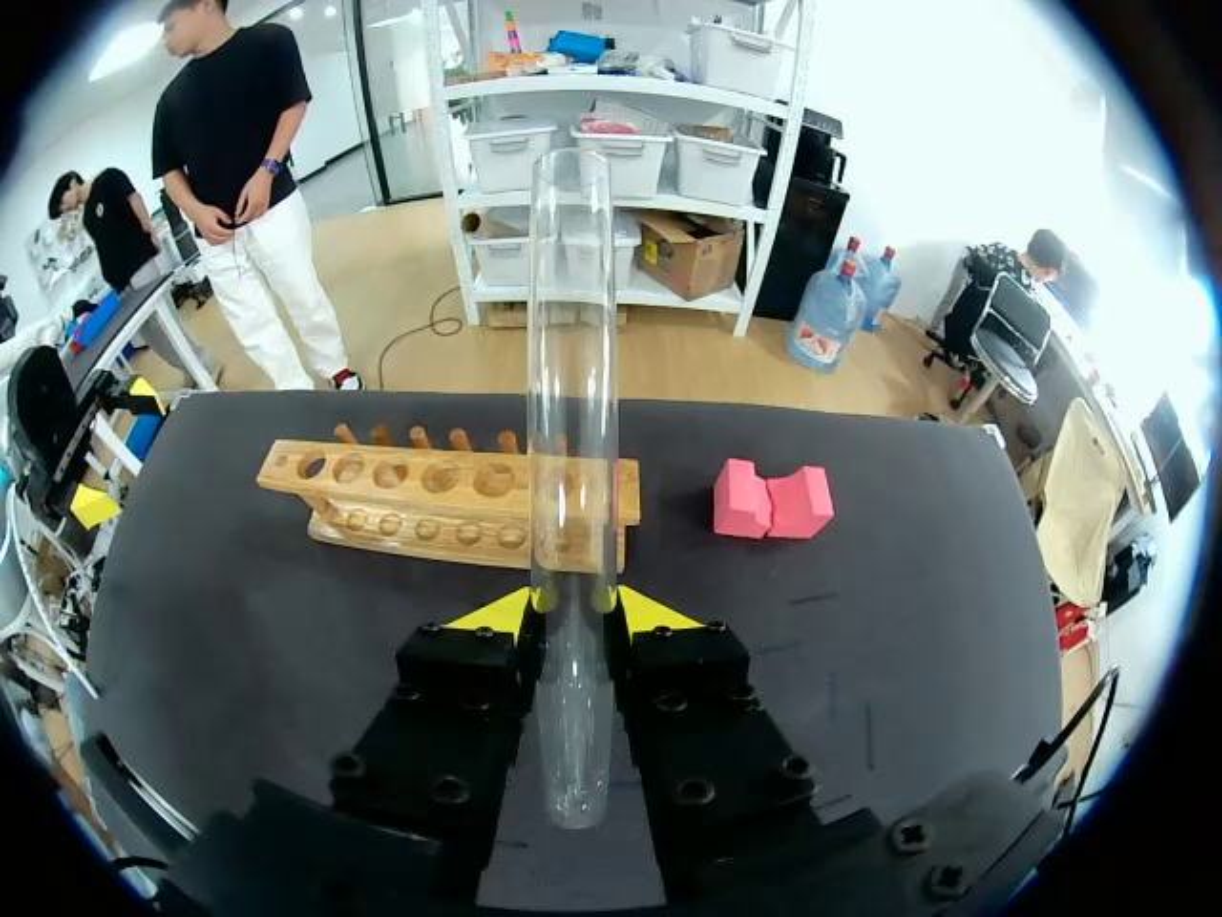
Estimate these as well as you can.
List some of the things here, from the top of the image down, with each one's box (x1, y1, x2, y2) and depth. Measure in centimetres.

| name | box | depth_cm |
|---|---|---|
| white plastic bin | [466, 118, 558, 193] | 102.1 |
| white plastic bin | [571, 128, 672, 199] | 100.1 |
| white plastic bin | [676, 132, 766, 204] | 103.3 |
| white storage shelf | [458, 168, 768, 224] | 113.7 |
| white plastic bin | [468, 208, 529, 287] | 134.2 |
| white plastic bin | [561, 210, 642, 290] | 9.2 |
| cardboard box | [636, 212, 745, 300] | 131.7 |
| blue water jug | [861, 246, 901, 332] | 145.5 |
| blue water jug | [787, 258, 865, 373] | 128.6 |
| white storage shelf | [472, 266, 743, 313] | 150.3 |
| wooden test tube rack | [258, 428, 640, 571] | 19.6 |
| pink foam block | [714, 458, 771, 539] | 25.7 |
| pink foam block | [766, 466, 834, 539] | 25.9 |

